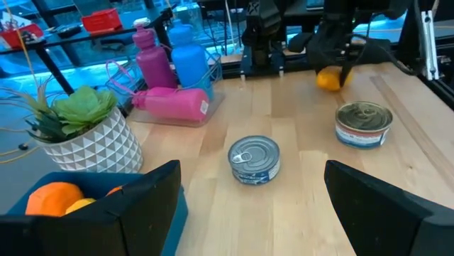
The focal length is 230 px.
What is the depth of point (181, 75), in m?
0.55
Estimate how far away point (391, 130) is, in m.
0.43
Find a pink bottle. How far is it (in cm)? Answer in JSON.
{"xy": [169, 103], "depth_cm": 50.9}
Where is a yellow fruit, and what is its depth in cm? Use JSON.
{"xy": [328, 75], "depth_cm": 51.8}
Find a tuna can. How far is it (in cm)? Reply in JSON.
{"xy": [254, 160], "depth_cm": 38.1}
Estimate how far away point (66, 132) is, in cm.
34.2
